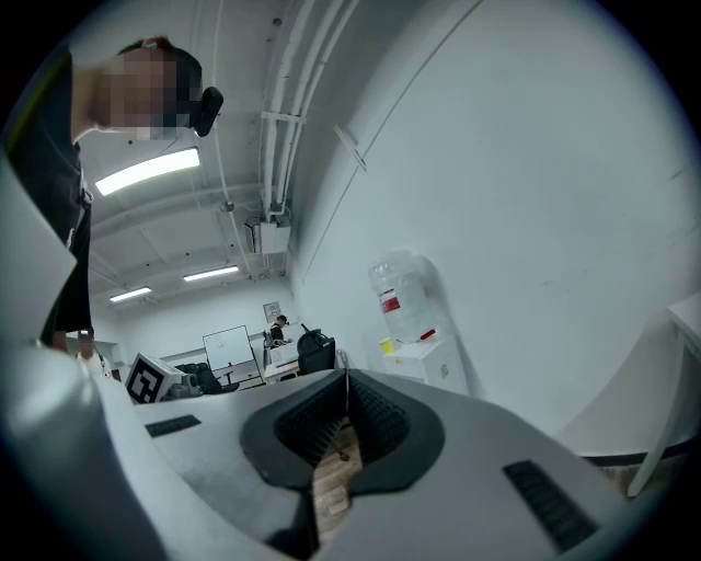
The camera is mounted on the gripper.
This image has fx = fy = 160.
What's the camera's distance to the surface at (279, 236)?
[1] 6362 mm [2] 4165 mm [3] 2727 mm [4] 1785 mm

[3] 2727 mm

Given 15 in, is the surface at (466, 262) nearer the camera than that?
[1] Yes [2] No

[2] No

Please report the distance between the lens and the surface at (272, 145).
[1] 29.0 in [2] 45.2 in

[2] 45.2 in

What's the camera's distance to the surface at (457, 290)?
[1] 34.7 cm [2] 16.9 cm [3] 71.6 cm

[3] 71.6 cm

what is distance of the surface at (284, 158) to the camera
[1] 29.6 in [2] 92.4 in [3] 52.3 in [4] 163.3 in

[3] 52.3 in

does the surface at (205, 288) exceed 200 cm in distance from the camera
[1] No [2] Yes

[2] Yes

